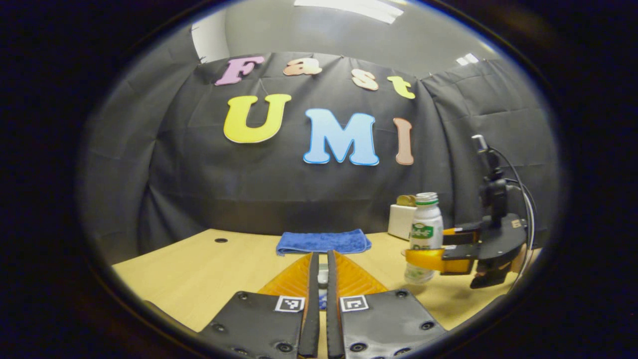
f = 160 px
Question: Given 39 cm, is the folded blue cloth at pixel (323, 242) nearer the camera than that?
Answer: no

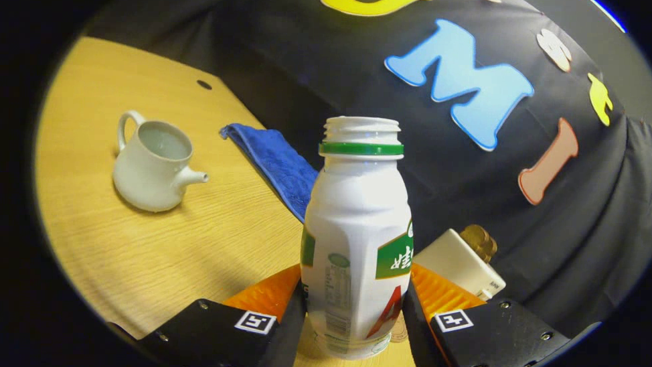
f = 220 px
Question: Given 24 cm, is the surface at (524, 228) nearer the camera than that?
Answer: no

